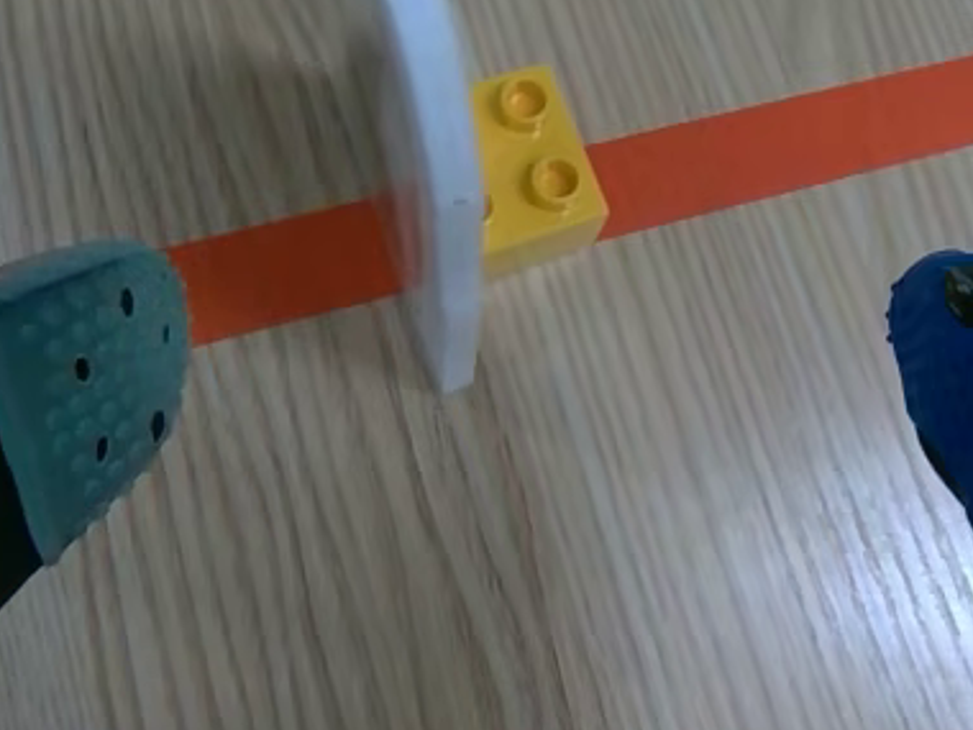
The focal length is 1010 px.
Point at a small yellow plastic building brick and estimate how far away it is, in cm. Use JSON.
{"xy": [528, 170], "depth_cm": 18.4}
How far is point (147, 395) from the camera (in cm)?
11.3
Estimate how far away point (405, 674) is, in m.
0.18
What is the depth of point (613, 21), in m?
0.22
